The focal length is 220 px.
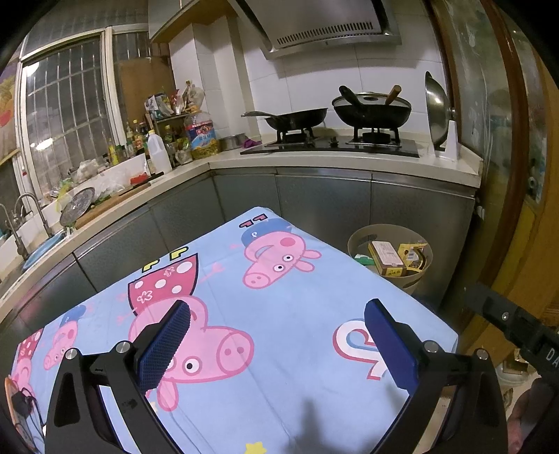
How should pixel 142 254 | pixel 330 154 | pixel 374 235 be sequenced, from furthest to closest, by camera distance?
pixel 142 254 > pixel 330 154 > pixel 374 235

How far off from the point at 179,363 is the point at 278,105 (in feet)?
4.569

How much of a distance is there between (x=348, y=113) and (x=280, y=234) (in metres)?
0.526

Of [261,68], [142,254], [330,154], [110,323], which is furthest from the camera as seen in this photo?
[261,68]

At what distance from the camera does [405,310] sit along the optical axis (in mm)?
290

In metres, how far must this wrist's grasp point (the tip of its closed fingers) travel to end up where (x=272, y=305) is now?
0.235

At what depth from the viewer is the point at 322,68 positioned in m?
0.893

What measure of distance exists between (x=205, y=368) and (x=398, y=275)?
15.77 inches

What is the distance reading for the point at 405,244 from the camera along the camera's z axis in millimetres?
465

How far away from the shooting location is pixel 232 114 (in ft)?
4.128

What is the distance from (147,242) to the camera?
2.631 feet

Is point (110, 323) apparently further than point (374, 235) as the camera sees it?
No

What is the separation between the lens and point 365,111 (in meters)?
0.584

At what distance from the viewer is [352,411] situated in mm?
190

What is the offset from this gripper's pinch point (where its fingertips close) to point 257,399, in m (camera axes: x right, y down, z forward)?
(-0.024, 0.175, 0.093)

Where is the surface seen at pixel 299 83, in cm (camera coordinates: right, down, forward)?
(13.8, -92.4, 102.4)

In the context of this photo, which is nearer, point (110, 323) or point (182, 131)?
point (110, 323)

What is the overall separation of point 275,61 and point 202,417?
5.133 feet

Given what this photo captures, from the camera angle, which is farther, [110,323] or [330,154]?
[330,154]

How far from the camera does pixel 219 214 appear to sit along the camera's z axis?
1.129 m

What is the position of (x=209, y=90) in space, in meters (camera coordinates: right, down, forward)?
(-0.443, -0.985, 1.122)

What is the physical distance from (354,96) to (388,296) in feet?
1.773

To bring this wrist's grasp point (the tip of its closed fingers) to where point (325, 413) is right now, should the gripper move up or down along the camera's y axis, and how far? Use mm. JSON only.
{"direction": "down", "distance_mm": 181}

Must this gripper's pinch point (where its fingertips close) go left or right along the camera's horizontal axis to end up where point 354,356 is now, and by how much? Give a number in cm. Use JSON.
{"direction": "right", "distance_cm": 11.0}

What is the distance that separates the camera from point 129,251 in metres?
0.729

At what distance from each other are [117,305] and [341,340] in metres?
0.483

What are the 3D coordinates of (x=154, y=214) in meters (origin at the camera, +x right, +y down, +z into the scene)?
(-0.520, -0.108, 0.809)
